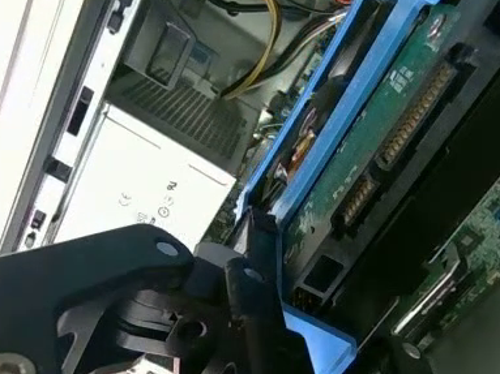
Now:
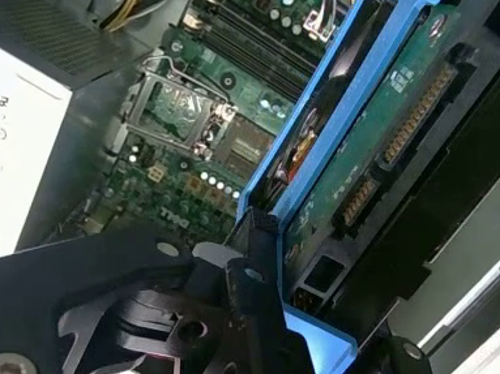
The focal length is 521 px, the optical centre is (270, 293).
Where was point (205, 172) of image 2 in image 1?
hidden
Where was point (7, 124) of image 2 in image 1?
[171, 204]
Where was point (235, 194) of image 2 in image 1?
hidden
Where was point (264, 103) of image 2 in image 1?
hidden
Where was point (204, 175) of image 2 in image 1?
hidden
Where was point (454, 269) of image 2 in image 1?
out of view
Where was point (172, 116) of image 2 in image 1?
hidden
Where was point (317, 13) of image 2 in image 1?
hidden
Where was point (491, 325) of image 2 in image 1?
out of view
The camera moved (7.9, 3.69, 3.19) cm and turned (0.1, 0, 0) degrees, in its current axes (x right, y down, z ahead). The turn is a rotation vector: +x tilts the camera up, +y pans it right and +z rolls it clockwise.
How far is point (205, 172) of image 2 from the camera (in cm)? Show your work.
In image 1: hidden, so can't triangulate
Estimated depth: about 41.0 cm
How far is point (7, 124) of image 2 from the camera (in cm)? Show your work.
In image 1: (171, 204)
Lens distortion: small
Corrected for the turn = (171, 204) rotated by (-0.1, 0, 0) degrees = (171, 205)
Shift in x = 171 - 7 = 164 px
Pixels from centre = 171 - 270 = -99 px
Depth = (focal length * move right - pixels from centre * move ahead) / shift = (521 * 7.9 - (-99) * 3.19) / 164 = (4115.9 - (-315.81)) / 164 = 4431.71 / 164 = 27.0 cm
